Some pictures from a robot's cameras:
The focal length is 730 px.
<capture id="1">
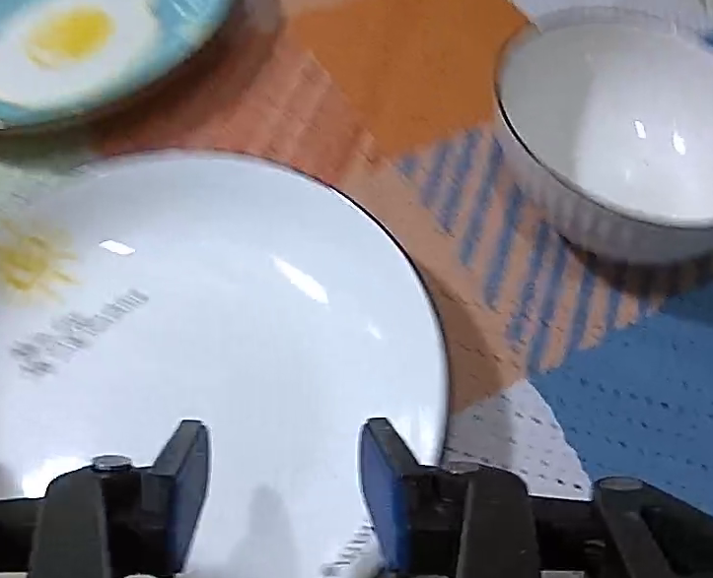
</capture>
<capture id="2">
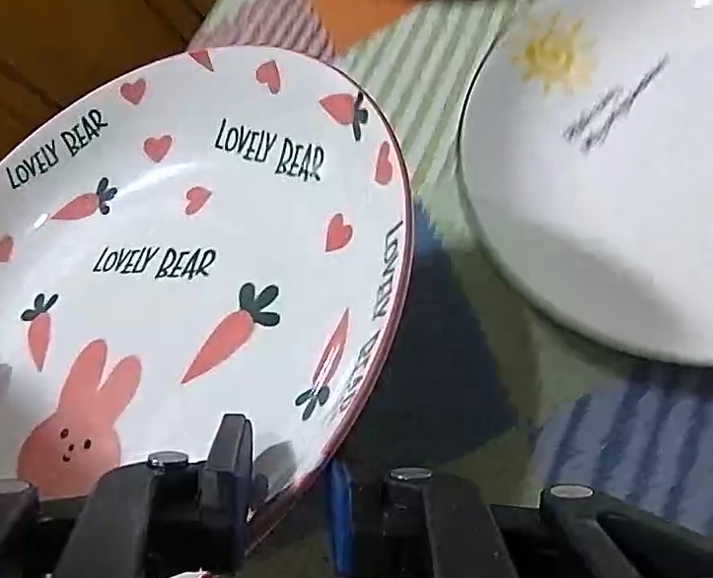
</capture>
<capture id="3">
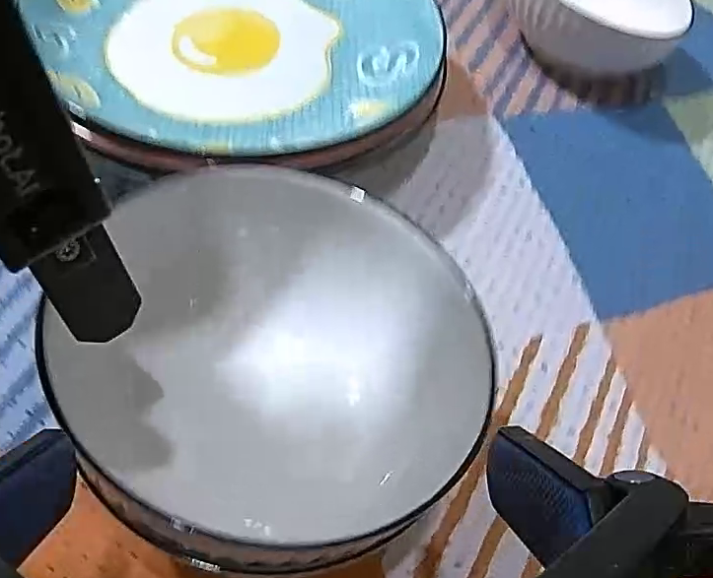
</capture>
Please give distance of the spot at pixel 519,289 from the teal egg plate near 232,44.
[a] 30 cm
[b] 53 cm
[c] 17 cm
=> [c]
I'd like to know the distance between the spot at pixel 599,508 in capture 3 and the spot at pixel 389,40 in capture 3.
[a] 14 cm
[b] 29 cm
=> [b]
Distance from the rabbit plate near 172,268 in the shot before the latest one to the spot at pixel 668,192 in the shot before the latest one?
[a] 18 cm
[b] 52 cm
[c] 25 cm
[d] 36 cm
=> [a]
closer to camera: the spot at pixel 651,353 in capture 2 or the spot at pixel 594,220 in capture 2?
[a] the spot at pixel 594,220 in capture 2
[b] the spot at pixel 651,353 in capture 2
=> [b]
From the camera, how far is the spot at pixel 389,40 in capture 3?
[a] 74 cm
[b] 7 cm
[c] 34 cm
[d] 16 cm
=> [c]
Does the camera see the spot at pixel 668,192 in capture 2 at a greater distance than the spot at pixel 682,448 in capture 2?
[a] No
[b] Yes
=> [b]
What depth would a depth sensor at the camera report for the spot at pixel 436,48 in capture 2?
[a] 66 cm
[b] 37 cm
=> [b]
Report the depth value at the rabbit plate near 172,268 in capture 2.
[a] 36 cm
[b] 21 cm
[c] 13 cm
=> [b]
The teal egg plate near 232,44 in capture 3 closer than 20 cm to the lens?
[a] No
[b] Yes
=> [a]
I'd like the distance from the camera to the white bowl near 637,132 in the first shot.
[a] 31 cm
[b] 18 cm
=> [a]
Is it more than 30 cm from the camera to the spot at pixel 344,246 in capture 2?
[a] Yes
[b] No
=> [b]
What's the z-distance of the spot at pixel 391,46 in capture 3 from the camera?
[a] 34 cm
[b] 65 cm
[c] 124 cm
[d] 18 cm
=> [a]
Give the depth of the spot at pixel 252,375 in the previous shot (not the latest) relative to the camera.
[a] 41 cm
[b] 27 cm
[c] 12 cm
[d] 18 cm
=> [d]
